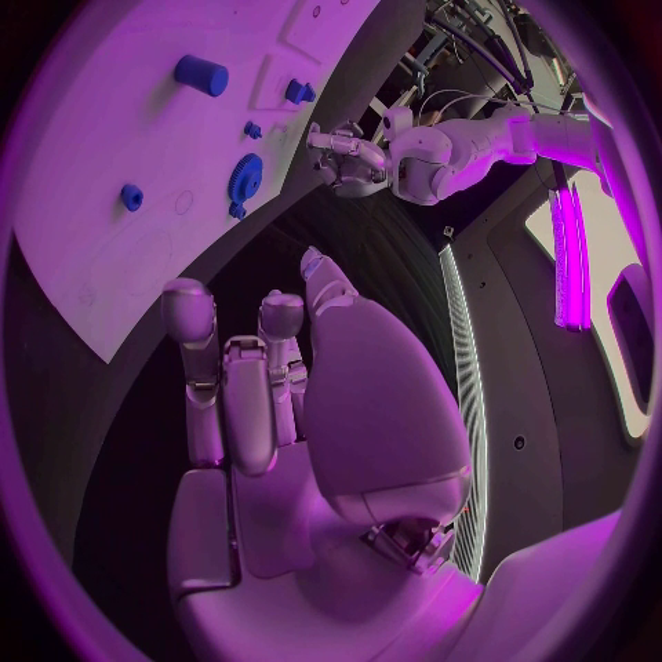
- the point at (374,225) camera range: 140 centimetres
- the point at (250,173) camera range: 20 centimetres
- the point at (399,246) camera range: 162 centimetres
- the point at (368,275) camera range: 110 centimetres
- the point at (259,142) camera range: 19 centimetres
- the point at (450,257) camera range: 256 centimetres
- the point at (437,250) z-depth: 273 centimetres
